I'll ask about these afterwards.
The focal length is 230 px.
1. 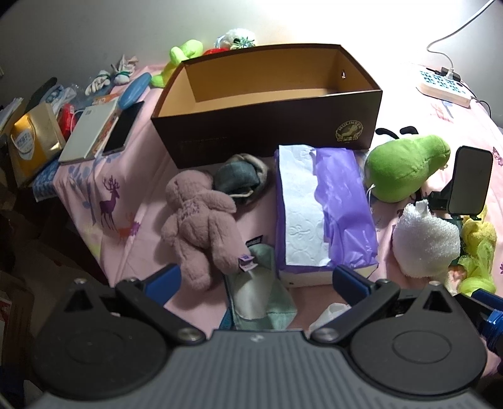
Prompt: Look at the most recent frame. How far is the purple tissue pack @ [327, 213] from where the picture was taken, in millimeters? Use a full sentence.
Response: The image puts the purple tissue pack @ [327, 213] at a depth of 216 mm.

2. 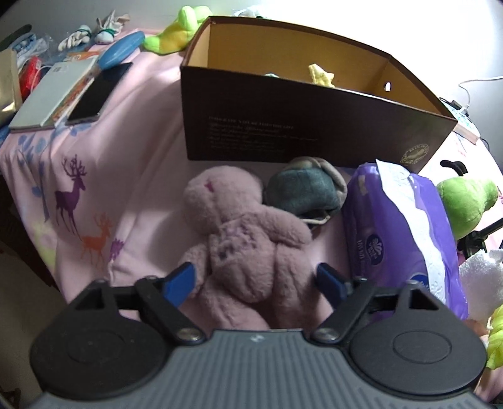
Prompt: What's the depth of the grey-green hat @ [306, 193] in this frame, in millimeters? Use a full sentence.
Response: The camera's distance to the grey-green hat @ [306, 193] comes out to 182 mm.

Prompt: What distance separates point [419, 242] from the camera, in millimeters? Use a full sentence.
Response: Point [419, 242] is at a depth of 134 mm.

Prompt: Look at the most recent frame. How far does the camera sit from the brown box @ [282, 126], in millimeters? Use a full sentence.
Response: From the look of it, the brown box @ [282, 126] is 202 mm from the camera.

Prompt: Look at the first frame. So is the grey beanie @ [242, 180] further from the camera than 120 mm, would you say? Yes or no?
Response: Yes.

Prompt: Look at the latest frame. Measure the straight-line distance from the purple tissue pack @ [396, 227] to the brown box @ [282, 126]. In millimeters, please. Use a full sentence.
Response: From the purple tissue pack @ [396, 227] to the brown box @ [282, 126] it is 129 mm.

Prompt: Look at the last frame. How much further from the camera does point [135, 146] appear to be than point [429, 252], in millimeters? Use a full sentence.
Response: Subtracting the depth of point [429, 252] from that of point [135, 146] gives 132 mm.

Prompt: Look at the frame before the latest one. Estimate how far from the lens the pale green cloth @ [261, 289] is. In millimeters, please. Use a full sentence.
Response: The pale green cloth @ [261, 289] appears at a camera distance of 233 mm.

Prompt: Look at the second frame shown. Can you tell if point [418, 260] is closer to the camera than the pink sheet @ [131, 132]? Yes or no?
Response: Yes.

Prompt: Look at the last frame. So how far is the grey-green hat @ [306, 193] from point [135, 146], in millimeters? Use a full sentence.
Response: A straight line from the grey-green hat @ [306, 193] to point [135, 146] would be 223 mm long.

